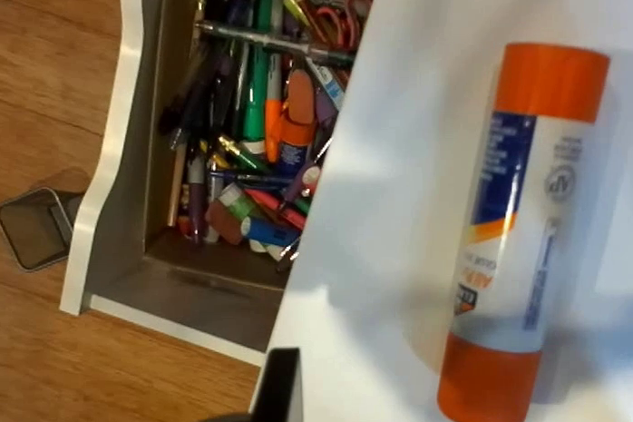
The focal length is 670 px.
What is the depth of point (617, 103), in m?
0.199
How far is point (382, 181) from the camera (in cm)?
21.4
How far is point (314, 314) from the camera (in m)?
0.230
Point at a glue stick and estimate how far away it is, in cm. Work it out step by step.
Location: (524, 233)
Opposite edges: (468, 225), (562, 247)
Apparent span = √((562 - 468)² + (247 - 225)²) = 97 px
Physical span ≈ 2.7 cm
Distance = focal length × physical span / apparent span = 670 × 2.7 / 97 = 18.6 cm
